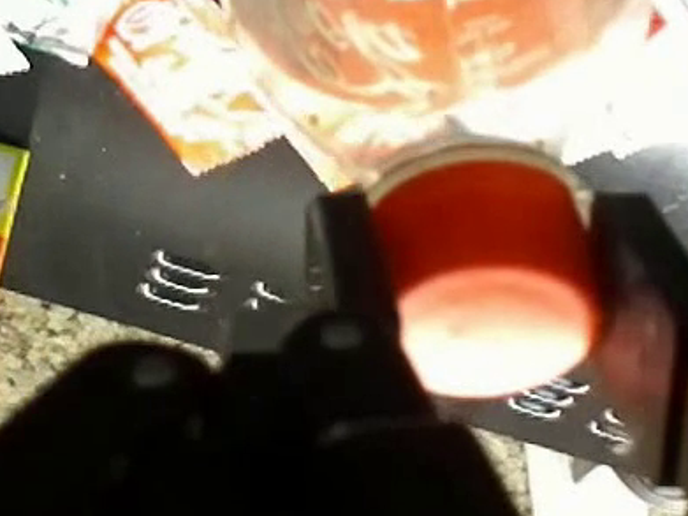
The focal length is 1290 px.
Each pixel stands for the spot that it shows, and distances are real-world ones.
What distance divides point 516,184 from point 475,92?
25 millimetres

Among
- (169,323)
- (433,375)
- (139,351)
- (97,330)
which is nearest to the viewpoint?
(139,351)

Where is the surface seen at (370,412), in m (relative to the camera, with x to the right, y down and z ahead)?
(0.002, 0.013, 0.115)

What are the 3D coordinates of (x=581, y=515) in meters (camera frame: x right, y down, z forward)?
(0.109, 0.118, 0.618)

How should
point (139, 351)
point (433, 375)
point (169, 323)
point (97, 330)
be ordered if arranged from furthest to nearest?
point (97, 330), point (169, 323), point (433, 375), point (139, 351)

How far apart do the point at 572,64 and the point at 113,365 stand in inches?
3.86

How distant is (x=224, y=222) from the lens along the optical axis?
0.47 m

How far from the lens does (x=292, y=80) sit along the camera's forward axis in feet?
0.65

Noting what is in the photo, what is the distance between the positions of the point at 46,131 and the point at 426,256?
29.5cm

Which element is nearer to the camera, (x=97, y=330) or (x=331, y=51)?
(x=331, y=51)

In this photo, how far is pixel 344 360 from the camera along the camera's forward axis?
0.12 metres

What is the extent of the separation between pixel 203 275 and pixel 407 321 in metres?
0.34

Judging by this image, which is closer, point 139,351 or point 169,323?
point 139,351

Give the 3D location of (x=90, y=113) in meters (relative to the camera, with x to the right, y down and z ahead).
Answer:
(-0.085, -0.048, 0.425)

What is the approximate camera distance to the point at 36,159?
0.44 metres

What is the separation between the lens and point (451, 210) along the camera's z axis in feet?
0.54

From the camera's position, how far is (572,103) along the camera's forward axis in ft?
0.63

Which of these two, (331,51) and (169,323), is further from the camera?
(169,323)

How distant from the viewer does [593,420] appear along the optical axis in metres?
0.58

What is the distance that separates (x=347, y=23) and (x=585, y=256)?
52 mm

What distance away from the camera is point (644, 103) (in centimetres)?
42.5

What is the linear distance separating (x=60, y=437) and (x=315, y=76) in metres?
0.10

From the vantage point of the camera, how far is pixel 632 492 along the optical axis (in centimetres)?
63.4
